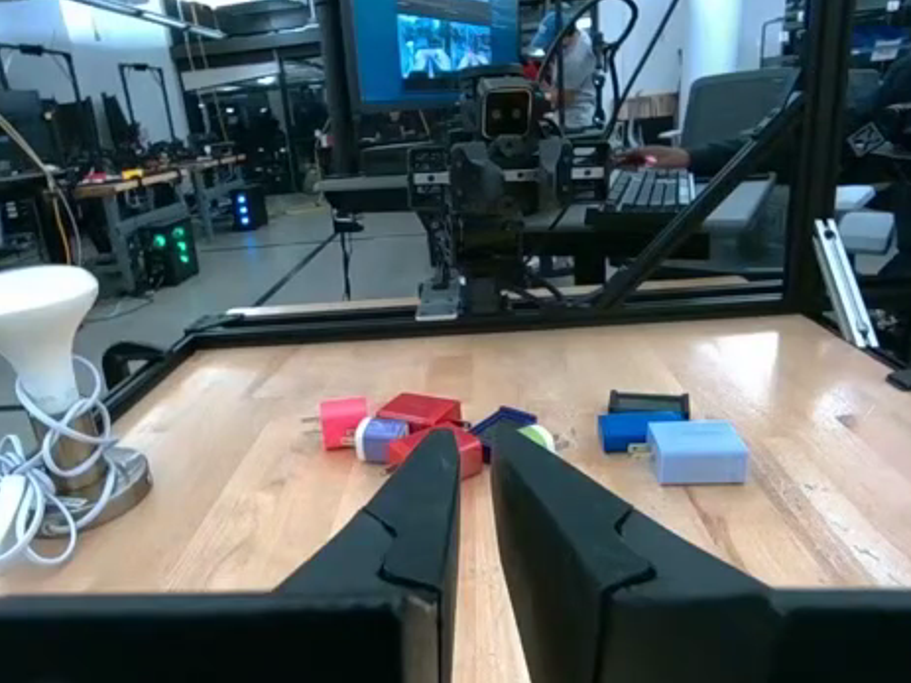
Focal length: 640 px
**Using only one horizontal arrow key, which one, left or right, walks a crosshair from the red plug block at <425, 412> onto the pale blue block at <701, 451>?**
right

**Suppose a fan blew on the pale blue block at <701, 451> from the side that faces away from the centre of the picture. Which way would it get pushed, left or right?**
left

